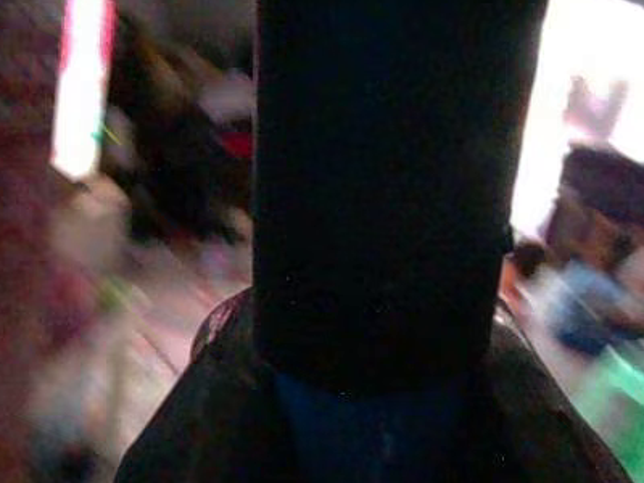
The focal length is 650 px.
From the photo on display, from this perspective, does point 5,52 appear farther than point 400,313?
Yes

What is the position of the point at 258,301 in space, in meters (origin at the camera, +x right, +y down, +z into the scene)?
(-0.007, 0.006, 0.067)

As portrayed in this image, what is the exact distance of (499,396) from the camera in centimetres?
6.6

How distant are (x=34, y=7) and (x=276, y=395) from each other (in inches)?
22.82

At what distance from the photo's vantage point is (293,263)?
0.061 m

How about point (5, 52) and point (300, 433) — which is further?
point (5, 52)

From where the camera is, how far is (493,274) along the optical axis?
0.211ft

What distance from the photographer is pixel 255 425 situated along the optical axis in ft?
0.200

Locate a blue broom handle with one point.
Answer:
[392,142]

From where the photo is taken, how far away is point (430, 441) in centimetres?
6.7

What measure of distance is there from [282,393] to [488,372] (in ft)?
0.071

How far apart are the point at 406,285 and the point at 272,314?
0.014 m

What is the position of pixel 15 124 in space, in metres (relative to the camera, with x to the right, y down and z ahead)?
(-0.266, -0.101, 0.564)

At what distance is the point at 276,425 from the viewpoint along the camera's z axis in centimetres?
6.4

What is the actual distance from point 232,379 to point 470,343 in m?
0.024

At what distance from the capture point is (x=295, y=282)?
0.202ft

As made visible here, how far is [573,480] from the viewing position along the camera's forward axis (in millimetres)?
60
